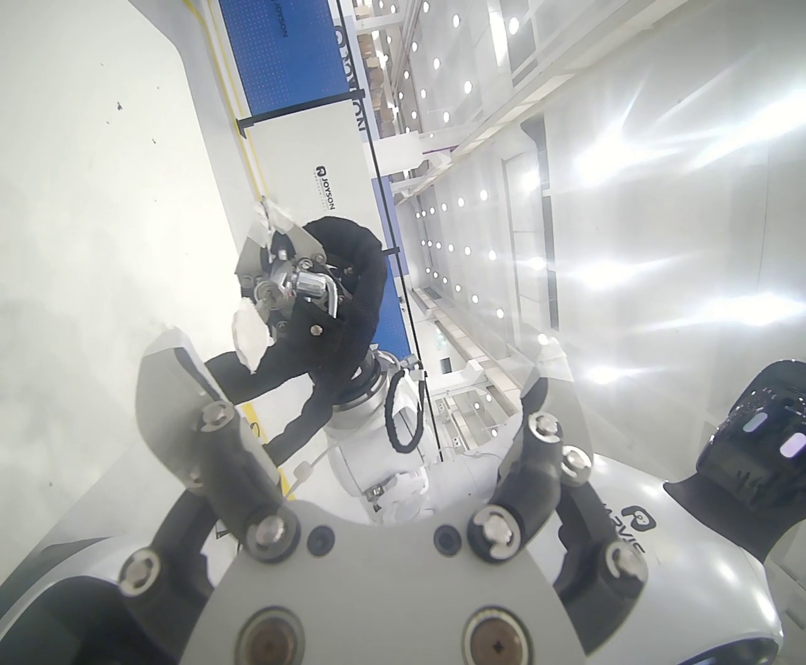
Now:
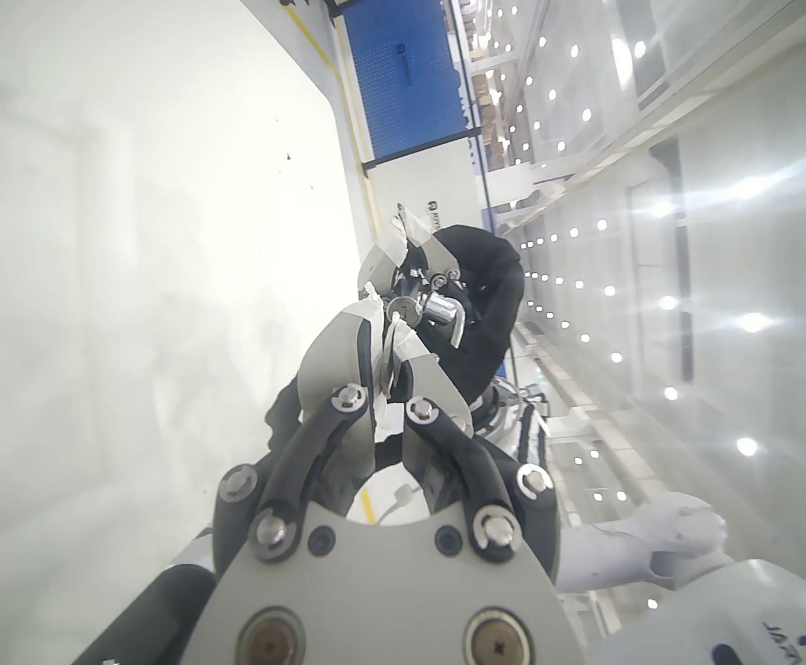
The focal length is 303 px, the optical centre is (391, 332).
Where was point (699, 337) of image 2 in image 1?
[561, 291]
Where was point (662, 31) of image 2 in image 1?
[533, 9]
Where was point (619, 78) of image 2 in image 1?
[496, 52]
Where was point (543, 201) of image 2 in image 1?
[432, 171]
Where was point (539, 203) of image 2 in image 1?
[429, 173]
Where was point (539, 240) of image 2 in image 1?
[431, 210]
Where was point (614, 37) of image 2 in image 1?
[491, 10]
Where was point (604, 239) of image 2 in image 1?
[486, 208]
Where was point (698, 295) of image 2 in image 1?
[560, 256]
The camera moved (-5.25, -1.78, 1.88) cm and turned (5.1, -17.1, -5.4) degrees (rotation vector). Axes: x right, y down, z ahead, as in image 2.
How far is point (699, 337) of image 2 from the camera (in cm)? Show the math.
In image 1: (561, 291)
Lens distortion: too large to triangulate
Depth by eye ≈ 358.4 cm
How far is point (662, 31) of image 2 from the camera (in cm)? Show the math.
In image 1: (533, 9)
Lens distortion: too large to triangulate
Depth by eye ≈ 286.7 cm
